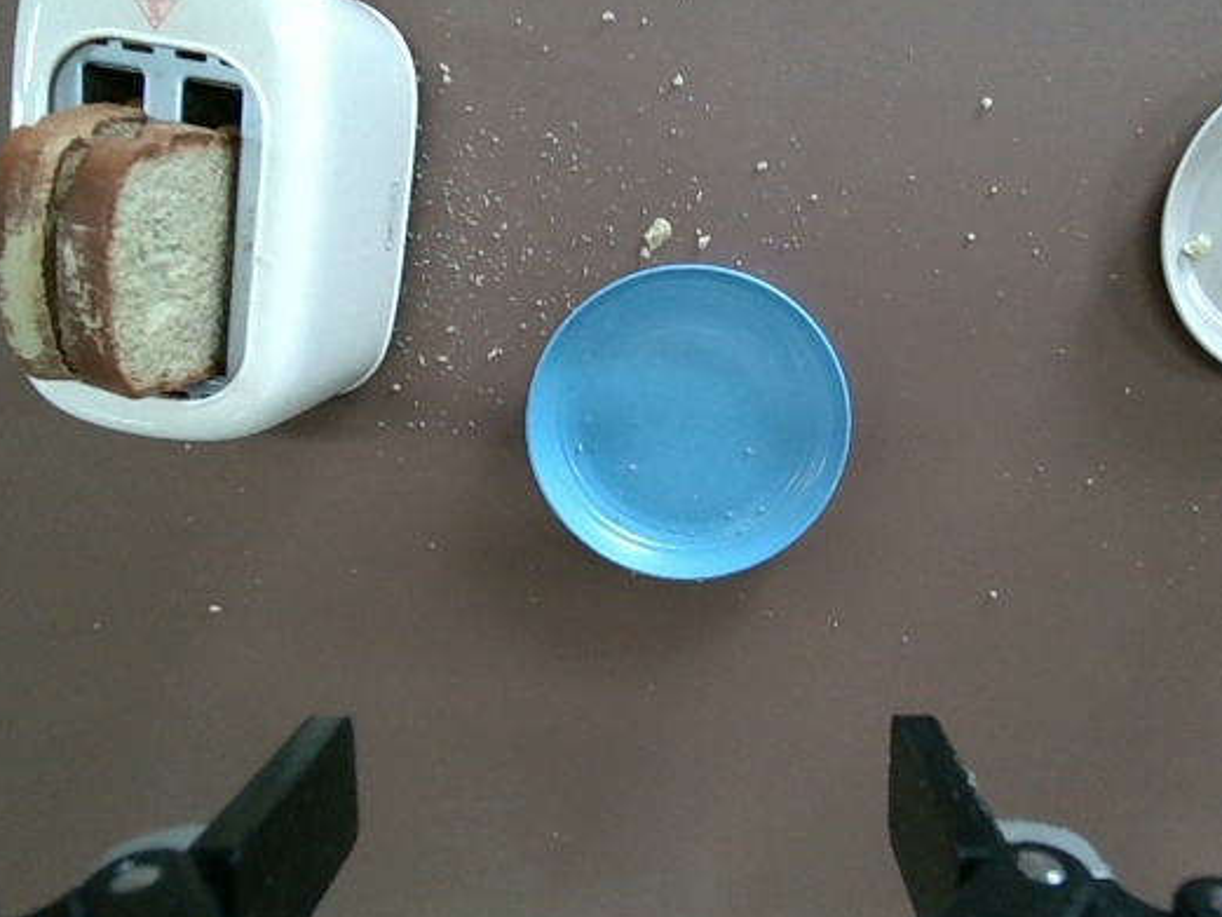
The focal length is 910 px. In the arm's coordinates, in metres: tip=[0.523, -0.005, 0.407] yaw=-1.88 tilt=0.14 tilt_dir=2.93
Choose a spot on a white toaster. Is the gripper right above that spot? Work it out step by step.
White toaster: pixel (177, 17)
Where the gripper would land: (657, 344)
Offset right in the image: about -0.193 m
Offset up in the image: about 0.168 m
Image right, in the arm's axes = (cos(yaw), sin(yaw)) = (cos(-1.88), sin(-1.88)) = (-0.304, -0.953)
Image up, in the arm's axes = (-sin(yaw), cos(yaw)) = (0.953, -0.304)
Move = offset right * image right + offset up * image up = -0.193 * (-0.304, -0.953) + 0.168 * (0.953, -0.304) = (0.219, 0.133) m
Target = tip + move = (0.523, -0.005) + (0.219, 0.133) = (0.742, 0.128) m
Distance to move = sqrt(0.219^2 + 0.133^2) = 0.256 m
Lined up (within 0.02 m)? 0.256 >= 0.02, so no
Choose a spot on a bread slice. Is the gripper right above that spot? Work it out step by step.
Bread slice: pixel (146, 216)
Where the gripper would land: (657, 344)
Offset right in the image: about -0.190 m
Offset up in the image: about 0.089 m
Image right, in the arm's axes = (cos(yaw), sin(yaw)) = (cos(-1.88), sin(-1.88)) = (-0.304, -0.953)
Image up, in the arm's axes = (-sin(yaw), cos(yaw)) = (0.953, -0.304)
Move = offset right * image right + offset up * image up = -0.190 * (-0.304, -0.953) + 0.089 * (0.953, -0.304) = (0.143, 0.154) m
Target = tip + move = (0.523, -0.005) + (0.143, 0.154) = (0.666, 0.149) m
Distance to move = sqrt(0.143^2 + 0.154^2) = 0.210 m
Lined up (within 0.02 m)? 0.210 >= 0.02, so no
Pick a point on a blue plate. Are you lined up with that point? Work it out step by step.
Blue plate: pixel (688, 418)
Where the gripper would land: (657, 344)
Offset right in the image: about 0.018 m
Offset up in the image: about -0.048 m
Image right, in the arm's axes = (cos(yaw), sin(yaw)) = (cos(-1.88), sin(-1.88)) = (-0.304, -0.953)
Image up, in the arm's axes = (-sin(yaw), cos(yaw)) = (0.953, -0.304)
Move = offset right * image right + offset up * image up = 0.018 * (-0.304, -0.953) + (-0.048) * (0.953, -0.304) = (-0.051, -0.003) m
Target = tip + move = (0.523, -0.005) + (-0.051, -0.003) = (0.472, -0.008) m
Distance to move = sqrt((-0.051)^2 + (-0.003)^2) = 0.051 m
Lined up (within 0.02 m)? 0.051 >= 0.02, so no
